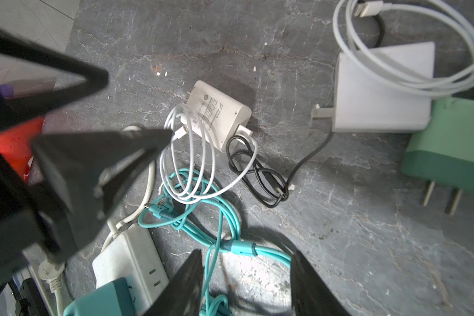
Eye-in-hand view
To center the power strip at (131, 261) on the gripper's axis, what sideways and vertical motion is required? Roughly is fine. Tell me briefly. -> 0.13 metres left and 0.10 metres down should do it.
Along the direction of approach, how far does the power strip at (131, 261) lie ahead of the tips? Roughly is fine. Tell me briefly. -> About 0.07 metres.
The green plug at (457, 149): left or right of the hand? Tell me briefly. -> Right, judging by the image.
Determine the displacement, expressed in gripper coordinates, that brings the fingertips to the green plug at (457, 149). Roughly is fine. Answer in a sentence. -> It's 0.12 metres right, 0.04 metres up and 0.03 metres forward in the gripper's frame.
